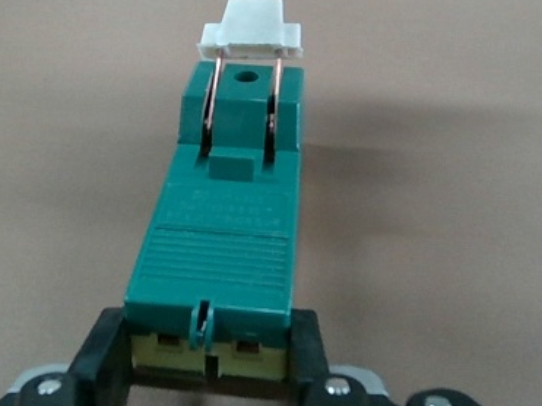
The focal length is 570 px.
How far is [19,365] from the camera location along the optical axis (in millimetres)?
163

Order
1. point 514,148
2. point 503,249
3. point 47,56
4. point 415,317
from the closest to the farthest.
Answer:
point 415,317 → point 503,249 → point 514,148 → point 47,56

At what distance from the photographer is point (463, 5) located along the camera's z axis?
39.6cm

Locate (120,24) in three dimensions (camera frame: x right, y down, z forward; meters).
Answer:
(-0.096, -0.115, 0.351)

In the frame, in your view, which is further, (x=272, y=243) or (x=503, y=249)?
(x=503, y=249)

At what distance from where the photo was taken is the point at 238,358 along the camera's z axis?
0.156 metres

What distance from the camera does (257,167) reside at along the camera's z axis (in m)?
0.185

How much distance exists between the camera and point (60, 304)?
0.180 m

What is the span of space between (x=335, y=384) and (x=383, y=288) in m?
0.074

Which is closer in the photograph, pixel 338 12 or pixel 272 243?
pixel 272 243

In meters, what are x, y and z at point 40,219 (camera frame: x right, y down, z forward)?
(-0.086, 0.006, 0.210)

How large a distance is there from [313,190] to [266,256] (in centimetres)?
7.6

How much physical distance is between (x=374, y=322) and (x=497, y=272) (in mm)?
50

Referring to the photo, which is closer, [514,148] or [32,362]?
[32,362]

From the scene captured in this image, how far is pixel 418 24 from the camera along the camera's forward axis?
36.4cm

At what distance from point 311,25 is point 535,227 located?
201mm

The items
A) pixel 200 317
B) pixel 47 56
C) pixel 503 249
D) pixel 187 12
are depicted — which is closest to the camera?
pixel 200 317

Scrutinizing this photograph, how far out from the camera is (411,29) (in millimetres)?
358

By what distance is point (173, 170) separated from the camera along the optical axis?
0.605 feet

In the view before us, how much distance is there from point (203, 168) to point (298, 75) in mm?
51

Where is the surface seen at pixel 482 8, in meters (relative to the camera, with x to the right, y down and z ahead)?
(0.149, -0.138, 0.391)

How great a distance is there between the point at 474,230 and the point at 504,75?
139 mm

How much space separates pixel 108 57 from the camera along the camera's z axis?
31.4 centimetres
